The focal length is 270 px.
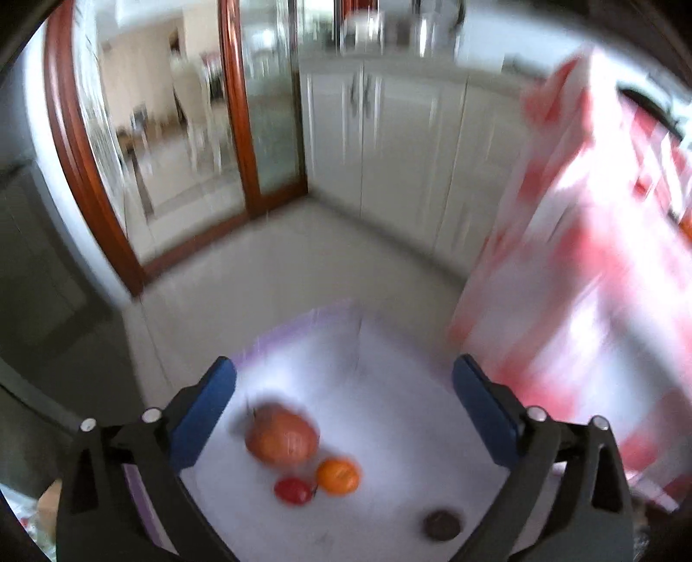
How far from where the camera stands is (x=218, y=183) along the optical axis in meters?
1.28

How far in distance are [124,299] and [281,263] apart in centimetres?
80.9

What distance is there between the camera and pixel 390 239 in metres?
1.18

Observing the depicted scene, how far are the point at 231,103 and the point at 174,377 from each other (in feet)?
3.77

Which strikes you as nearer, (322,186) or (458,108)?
(458,108)

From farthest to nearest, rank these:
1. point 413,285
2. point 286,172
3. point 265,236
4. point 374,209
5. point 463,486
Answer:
1. point 286,172
2. point 265,236
3. point 374,209
4. point 413,285
5. point 463,486

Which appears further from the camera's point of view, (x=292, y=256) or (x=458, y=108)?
(x=292, y=256)

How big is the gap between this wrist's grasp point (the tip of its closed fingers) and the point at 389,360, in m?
0.17

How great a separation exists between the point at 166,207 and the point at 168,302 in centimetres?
57.1

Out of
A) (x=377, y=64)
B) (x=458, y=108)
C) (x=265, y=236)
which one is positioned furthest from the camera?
(x=265, y=236)

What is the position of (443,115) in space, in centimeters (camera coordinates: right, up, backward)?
(28.9, 49.9, -63.0)

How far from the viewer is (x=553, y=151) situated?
0.575 ft

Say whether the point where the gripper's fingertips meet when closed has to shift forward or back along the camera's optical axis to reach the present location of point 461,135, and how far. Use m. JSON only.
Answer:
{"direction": "forward", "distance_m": 0.499}

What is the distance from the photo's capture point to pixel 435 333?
0.83m

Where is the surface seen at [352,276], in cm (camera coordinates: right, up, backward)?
(2.7, 3.1, -103.4)

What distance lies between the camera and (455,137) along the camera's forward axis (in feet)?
2.12

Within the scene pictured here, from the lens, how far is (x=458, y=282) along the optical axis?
0.99m

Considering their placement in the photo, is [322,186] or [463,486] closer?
[463,486]

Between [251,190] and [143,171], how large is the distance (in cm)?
61.5

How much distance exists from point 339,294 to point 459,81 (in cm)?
81.8

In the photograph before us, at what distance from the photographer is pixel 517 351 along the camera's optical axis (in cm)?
10.8

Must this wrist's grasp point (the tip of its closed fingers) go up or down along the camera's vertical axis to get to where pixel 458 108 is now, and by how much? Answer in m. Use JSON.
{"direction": "up", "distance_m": 0.531}

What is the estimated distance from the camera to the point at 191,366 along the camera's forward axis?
2.537 feet

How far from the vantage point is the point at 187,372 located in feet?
2.48

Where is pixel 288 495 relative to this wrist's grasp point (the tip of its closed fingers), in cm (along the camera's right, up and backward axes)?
(-5.6, -17.7, -6.9)

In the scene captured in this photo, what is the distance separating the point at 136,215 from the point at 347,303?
1.20 metres

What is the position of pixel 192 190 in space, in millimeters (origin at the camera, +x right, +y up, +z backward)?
(-834, 511, -1218)
